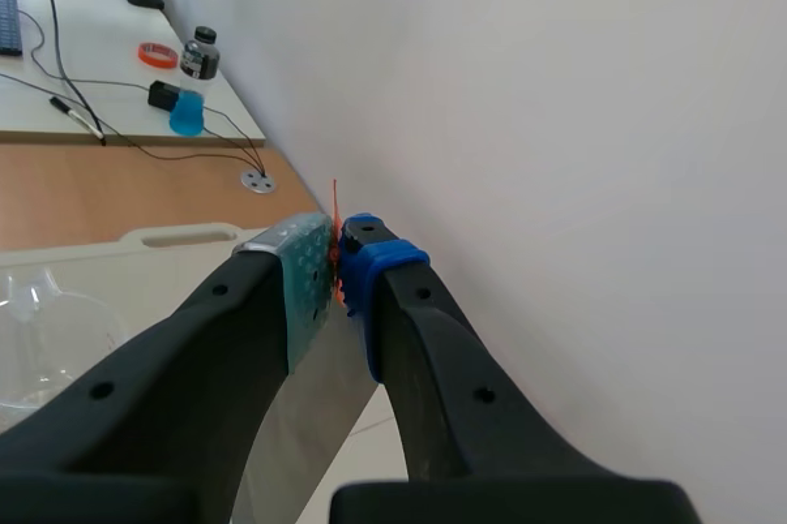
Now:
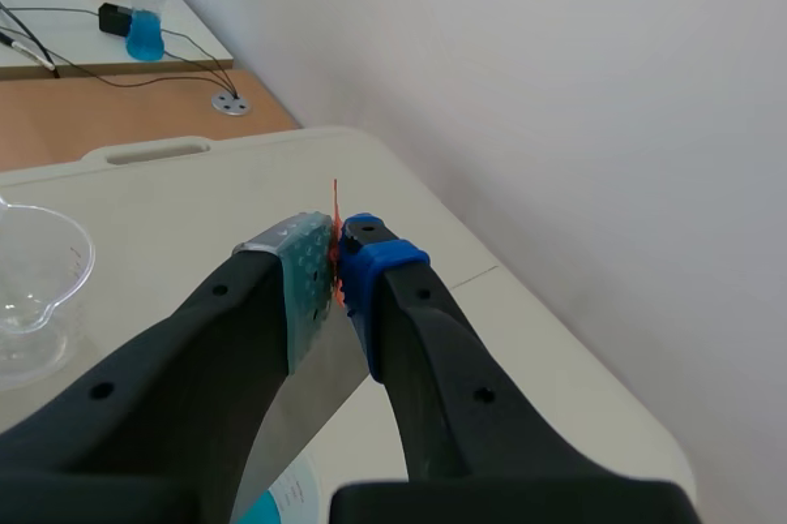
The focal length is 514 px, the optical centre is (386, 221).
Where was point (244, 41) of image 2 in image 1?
[276, 124]
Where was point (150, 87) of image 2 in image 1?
[186, 161]
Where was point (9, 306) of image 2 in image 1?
[43, 380]
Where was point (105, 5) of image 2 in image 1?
[156, 82]
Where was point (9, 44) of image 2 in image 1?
[66, 112]
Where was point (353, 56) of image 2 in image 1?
[376, 152]
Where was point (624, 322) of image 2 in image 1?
[614, 438]
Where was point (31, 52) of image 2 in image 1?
[85, 121]
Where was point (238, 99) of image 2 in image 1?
[265, 178]
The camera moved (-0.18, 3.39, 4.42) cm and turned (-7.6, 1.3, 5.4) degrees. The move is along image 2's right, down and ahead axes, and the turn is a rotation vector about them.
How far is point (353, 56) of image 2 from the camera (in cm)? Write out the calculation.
Same point in image 1: (376, 152)
Lens distortion: small
Corrected for the turn = (376, 152) rotated by (7.6, -1.3, -5.4) degrees = (354, 83)
Shift in y = 83 - 56 = 27 px
Pixels from centre = 83 - 221 = -138 px
Depth = (focal length * move down - pixels from centre * move ahead) / shift = (514 * 3.39 - (-138) * 4.42) / 27 = (1742.46 - (-609.96)) / 27 = 2352.42 / 27 = 87.1 cm
